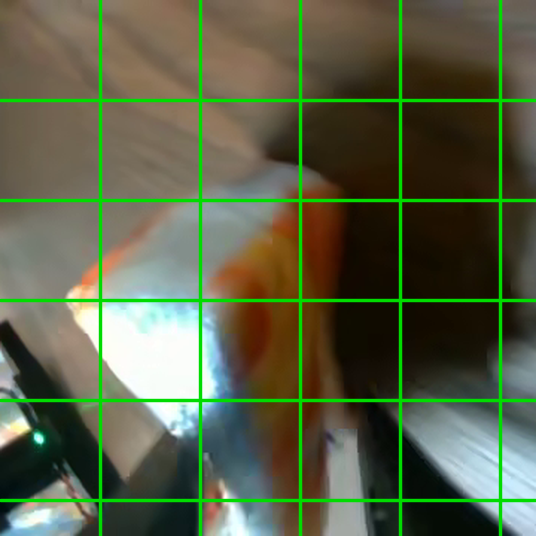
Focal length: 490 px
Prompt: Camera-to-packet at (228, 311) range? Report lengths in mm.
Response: 70 mm

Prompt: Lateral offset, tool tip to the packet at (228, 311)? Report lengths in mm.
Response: 5 mm to the left

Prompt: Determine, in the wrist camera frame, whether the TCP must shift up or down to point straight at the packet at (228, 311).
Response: up

